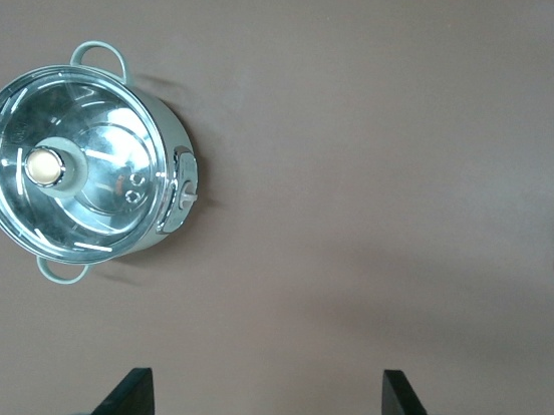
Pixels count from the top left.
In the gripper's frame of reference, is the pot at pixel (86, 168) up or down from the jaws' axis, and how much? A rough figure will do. Target offset 0.12 m up.
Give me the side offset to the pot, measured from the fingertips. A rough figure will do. Best guess: 0.23 m left.
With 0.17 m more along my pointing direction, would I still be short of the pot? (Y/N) Y.
